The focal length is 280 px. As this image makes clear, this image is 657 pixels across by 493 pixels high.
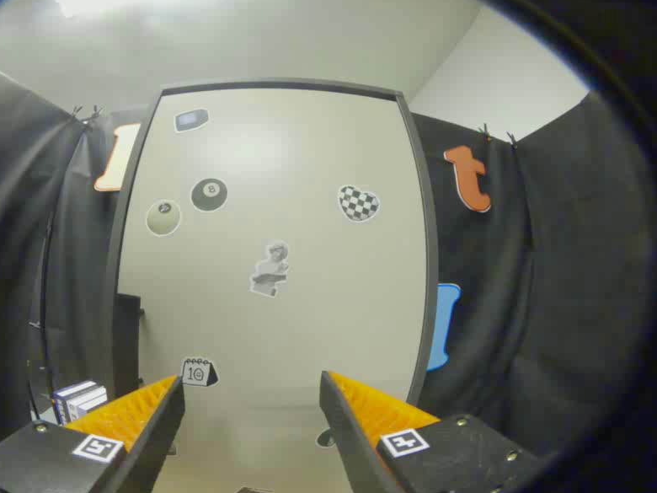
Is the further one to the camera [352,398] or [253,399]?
[253,399]

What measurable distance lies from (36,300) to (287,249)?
87.0 centimetres

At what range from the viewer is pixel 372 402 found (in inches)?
4.31

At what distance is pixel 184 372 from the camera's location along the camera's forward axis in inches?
8.97

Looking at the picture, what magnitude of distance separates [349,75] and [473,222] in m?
1.359

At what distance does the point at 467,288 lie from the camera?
0.732 metres

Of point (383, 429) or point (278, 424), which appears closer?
point (383, 429)

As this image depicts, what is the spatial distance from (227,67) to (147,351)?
1.700 m

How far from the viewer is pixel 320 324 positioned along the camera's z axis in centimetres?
26.2

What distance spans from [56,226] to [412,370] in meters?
0.990

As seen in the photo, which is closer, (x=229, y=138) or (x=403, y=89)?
(x=229, y=138)

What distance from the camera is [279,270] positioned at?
10.48 inches

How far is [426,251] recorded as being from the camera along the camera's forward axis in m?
0.295

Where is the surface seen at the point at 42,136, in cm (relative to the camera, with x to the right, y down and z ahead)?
(-88.3, -47.6, 46.3)

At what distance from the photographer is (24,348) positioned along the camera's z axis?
39.4 cm

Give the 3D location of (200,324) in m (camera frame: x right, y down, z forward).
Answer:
(-0.124, 0.089, 0.242)

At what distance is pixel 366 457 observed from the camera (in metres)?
0.066
